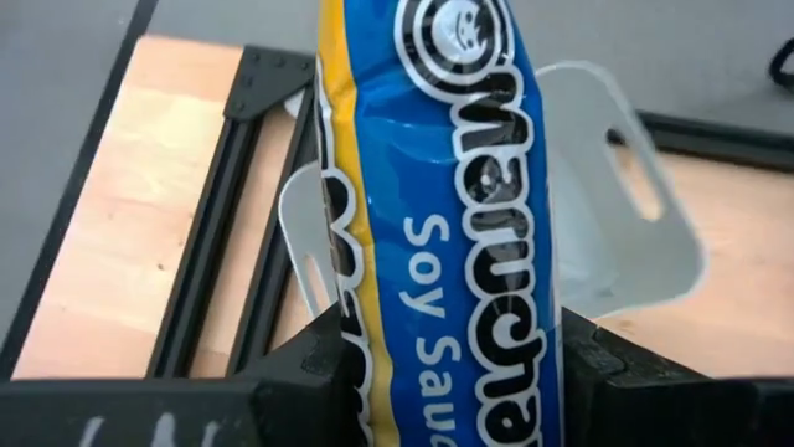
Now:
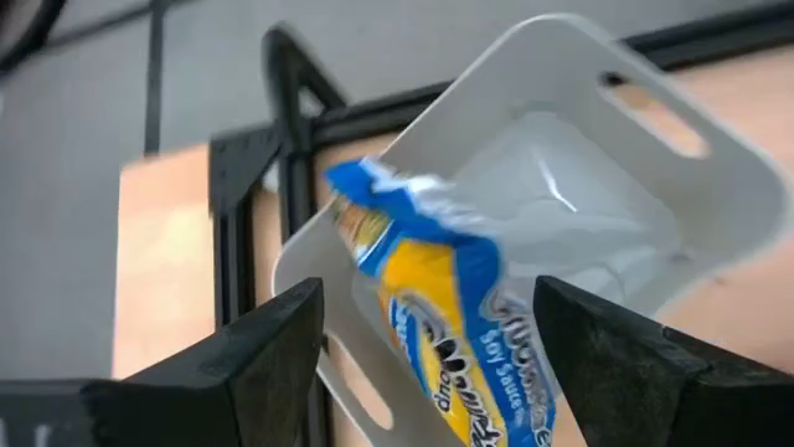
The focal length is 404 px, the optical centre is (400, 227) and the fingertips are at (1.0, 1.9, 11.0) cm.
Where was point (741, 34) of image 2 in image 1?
[723, 144]
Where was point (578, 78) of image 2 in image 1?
[589, 130]
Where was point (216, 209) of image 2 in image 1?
[231, 112]
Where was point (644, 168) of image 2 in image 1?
[608, 217]
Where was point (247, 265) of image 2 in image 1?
[242, 174]
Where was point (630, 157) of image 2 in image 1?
[602, 205]
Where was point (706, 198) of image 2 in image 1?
[644, 254]
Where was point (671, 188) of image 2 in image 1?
[622, 241]
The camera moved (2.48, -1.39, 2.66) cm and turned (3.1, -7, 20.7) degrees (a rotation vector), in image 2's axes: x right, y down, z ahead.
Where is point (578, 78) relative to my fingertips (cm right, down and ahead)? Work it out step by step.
Match in image 1: (589, 130)
Lens distortion: small
Corrected for the turn = (589, 130) rotated by (-3.1, 7, -20.7) degrees = (602, 75)
Disparity in x = 602 - 578 = 24 px
Pixels from centre = 602 - 400 = 202 px
Depth = (focal length * move right - pixels from centre * move ahead) / disparity = (404 * 2.48 - 202 * 2.66) / 24 = (1001.92 - 537.32) / 24 = 464.6 / 24 = 19.4 cm
Right of the camera = (x - centre x) * depth / focal length = (578 - 400) * 19.4 / 404 = 8.5 cm
Down from the camera = (y - centre y) * depth / focal length = (78 - 227) * 19.4 / 404 = -7.2 cm
From the fingertips = (right, down, depth) - fingertips = (8.5, -7.2, 19.4) - (1.0, 1.9, 11.0) = (7.5, -9.1, 8.4) cm
Between the fingers? no
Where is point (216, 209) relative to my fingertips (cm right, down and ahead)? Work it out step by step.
Match in image 1: (231, 112)
Lens distortion: small
Corrected for the turn = (231, 112) rotated by (-3.1, 7, -20.7) degrees = (263, 194)
Disparity in x = 263 - 216 = 47 px
Pixels from centre = 263 - 400 = -137 px
Depth = (focal length * move right - pixels from centre * move ahead) / disparity = (404 * 2.48 - (-137) * 2.66) / 47 = (1001.92 - (-364.42)) / 47 = 1366.34 / 47 = 29.1 cm
Right of the camera = (x - centre x) * depth / focal length = (216 - 400) * 29.1 / 404 = -13.3 cm
Down from the camera = (y - centre y) * depth / focal length = (209 - 227) * 29.1 / 404 = -1.3 cm
From the fingertips = (right, down, depth) - fingertips = (-13.3, -1.3, 29.1) - (1.0, 1.9, 11.0) = (-14.3, -3.2, 18.1) cm
Between the fingers? no
